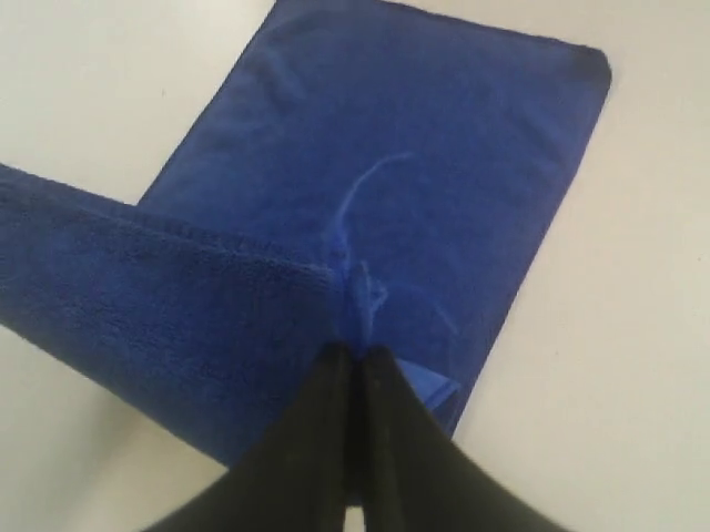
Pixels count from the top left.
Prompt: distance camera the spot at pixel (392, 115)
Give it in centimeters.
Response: Approx. 42.9 centimeters

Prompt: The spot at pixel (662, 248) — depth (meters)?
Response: Approx. 0.352 meters

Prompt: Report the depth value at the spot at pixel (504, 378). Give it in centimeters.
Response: Approx. 34.0 centimeters

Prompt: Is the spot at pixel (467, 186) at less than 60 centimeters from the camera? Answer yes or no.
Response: Yes

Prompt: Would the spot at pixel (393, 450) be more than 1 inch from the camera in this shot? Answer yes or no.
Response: Yes

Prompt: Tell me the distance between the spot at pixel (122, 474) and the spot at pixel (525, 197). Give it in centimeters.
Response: Approx. 32.7 centimeters

